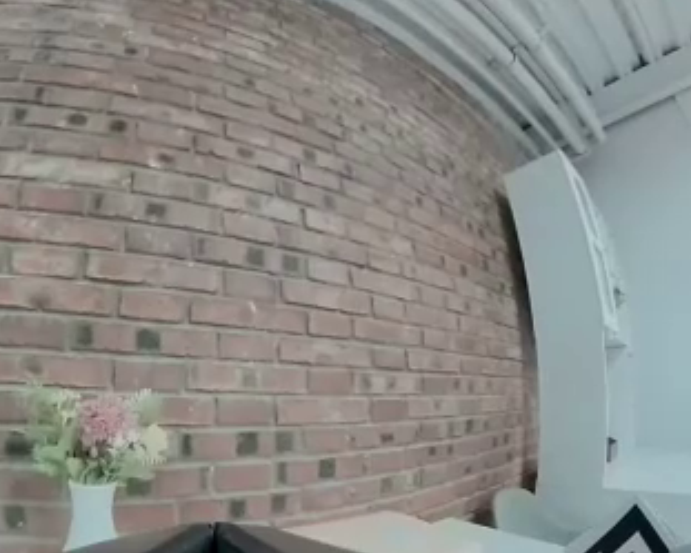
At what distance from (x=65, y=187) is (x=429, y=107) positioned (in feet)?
4.656

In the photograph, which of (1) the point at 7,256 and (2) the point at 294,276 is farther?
(2) the point at 294,276

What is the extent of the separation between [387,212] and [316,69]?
19.71 inches

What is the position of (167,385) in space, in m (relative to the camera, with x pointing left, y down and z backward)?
(0.280, 0.172, -0.468)

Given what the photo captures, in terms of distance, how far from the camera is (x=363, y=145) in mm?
1040

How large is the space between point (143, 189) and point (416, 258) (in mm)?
743

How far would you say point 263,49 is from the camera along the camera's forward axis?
0.928 meters

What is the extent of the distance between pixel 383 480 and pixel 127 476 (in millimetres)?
612

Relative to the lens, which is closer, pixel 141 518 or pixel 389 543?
pixel 141 518

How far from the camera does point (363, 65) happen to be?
4.119 ft

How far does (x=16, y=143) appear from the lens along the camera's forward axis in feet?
1.363

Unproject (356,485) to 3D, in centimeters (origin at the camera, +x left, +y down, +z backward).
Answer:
(-5.2, 44.7, -66.9)

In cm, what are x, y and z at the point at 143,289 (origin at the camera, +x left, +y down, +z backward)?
(32.9, 1.0, -49.2)

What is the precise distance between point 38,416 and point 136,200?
41.5 centimetres

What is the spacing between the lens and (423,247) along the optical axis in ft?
3.506

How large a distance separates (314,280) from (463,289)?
2.014ft

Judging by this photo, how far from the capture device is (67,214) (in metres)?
0.444

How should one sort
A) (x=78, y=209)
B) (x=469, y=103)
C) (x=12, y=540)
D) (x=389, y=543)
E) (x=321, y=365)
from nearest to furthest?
(x=12, y=540) < (x=78, y=209) < (x=389, y=543) < (x=321, y=365) < (x=469, y=103)

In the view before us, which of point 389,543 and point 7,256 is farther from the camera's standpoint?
point 389,543

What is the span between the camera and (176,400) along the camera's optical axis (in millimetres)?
469

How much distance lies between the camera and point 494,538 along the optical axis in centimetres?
66.3

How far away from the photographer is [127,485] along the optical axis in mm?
370

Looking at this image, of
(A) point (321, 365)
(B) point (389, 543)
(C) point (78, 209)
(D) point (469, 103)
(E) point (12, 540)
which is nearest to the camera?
(E) point (12, 540)
